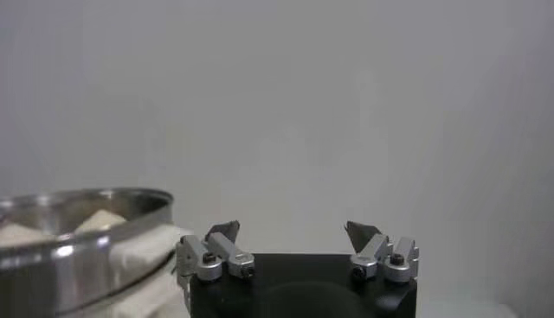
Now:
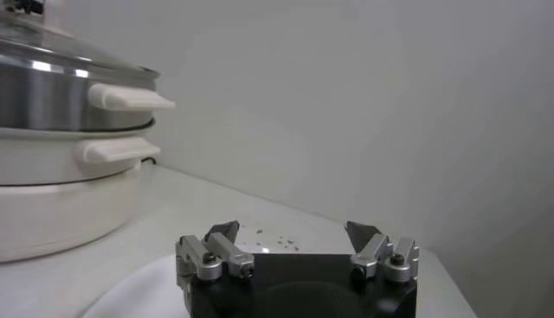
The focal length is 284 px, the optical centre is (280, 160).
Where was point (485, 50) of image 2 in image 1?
[488, 85]
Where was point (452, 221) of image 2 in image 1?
[519, 268]
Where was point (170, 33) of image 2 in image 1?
[178, 142]
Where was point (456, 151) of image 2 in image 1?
[495, 191]
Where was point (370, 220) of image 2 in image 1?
[425, 285]
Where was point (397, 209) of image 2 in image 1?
[451, 266]
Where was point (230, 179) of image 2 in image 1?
hidden
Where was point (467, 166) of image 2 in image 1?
[513, 204]
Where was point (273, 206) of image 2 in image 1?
hidden
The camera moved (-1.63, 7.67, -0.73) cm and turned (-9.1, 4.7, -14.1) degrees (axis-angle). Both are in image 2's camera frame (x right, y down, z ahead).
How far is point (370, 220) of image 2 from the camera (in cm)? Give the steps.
Match in image 1: (425, 285)
Lens distortion: small
Corrected for the turn = (425, 285) rotated by (9.1, -4.7, 14.1) degrees = (363, 257)
Shift in y = 257 - 220 = 37 px
Pixels from centre = 257 - 160 = 97 px
Depth = (focal length · move down - pixels from centre · move ahead) / shift = (284 · 7.67 - 97 · (-0.73)) / 37 = (2178.28 - (-70.81)) / 37 = 2249.09 / 37 = 60.8 cm
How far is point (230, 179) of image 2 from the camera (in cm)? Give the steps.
Match in image 1: hidden, so can't triangulate
Depth by eye ≈ 64.7 cm
